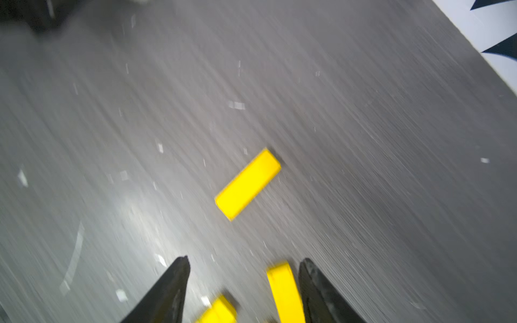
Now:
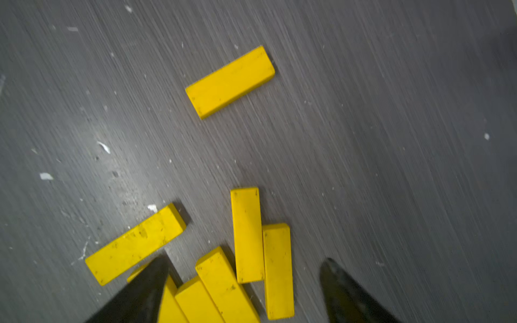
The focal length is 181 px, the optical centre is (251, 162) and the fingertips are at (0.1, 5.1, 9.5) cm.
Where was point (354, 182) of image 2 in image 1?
[371, 234]
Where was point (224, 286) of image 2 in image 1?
out of view
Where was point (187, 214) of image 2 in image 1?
[235, 300]
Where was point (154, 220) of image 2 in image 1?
[211, 315]
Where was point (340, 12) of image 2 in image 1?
[321, 98]
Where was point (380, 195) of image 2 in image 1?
[398, 240]
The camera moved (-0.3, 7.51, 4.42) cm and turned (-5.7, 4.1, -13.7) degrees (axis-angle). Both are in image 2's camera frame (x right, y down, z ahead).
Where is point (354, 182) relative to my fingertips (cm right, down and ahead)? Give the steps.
In image 1: (371, 234)
Lens distortion: small
Corrected for the turn = (371, 234) rotated by (5.7, -4.1, 13.7) degrees = (333, 234)
Parallax in y = 234 - 182 = 52 px
Pixels from centre = 234 - 162 = 72 px
Depth = (focal length * move down - pixels from centre * move ahead) / parallax = (181 * 7.51 - 72 * 4.42) / 52 = (1359.31 - 318.24) / 52 = 1041.07 / 52 = 20.0 cm
Right of the camera ~ 11.4 cm
Down from the camera ~ 2.0 cm
From the fingertips = (right, down, depth) - fingertips = (11.4, 2.0, 20.0) - (0.1, 5.1, 9.5) = (11.3, -3.1, 10.5) cm
Between the fingers? no
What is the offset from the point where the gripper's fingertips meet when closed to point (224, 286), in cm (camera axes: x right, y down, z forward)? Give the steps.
In image 1: out of view, so can't triangulate
Depth by eye ~ 18.4 cm
Right of the camera ~ -2.8 cm
Down from the camera ~ 11.8 cm
From the fingertips = (right, down, depth) - fingertips = (-2.8, 11.8, 18.4) - (0.1, 5.1, 9.5) = (-2.9, 6.7, 8.9) cm
Between the fingers? no
